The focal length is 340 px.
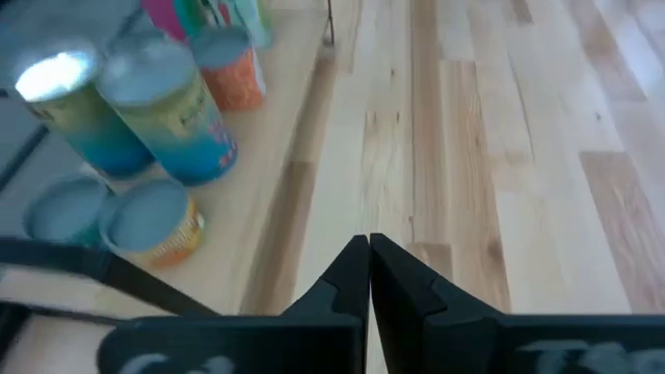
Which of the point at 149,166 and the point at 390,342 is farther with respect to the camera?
the point at 149,166

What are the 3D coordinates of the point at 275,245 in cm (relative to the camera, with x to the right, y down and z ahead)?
(-5.5, 5.1, 31.1)

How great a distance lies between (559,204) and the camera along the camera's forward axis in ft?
1.027

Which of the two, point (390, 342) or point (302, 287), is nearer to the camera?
point (390, 342)

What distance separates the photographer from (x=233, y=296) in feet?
0.796

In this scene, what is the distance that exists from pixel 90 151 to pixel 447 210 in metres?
0.318

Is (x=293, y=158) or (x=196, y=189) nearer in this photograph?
(x=196, y=189)

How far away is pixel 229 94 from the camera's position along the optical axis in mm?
324

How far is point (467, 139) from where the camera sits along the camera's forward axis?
361 millimetres

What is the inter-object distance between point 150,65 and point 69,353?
23.6cm

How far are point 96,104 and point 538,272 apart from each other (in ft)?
1.245

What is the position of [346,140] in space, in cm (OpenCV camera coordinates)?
(1.2, -5.5, 37.1)

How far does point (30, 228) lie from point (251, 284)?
171mm

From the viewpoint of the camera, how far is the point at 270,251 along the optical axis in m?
0.308

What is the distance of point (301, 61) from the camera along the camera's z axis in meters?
0.379

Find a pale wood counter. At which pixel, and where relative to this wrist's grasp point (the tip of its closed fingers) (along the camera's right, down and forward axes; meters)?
(499, 156), offset (0.159, -0.055, 0.237)

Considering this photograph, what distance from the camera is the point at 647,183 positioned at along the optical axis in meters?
0.318

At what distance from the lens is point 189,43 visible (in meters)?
0.318
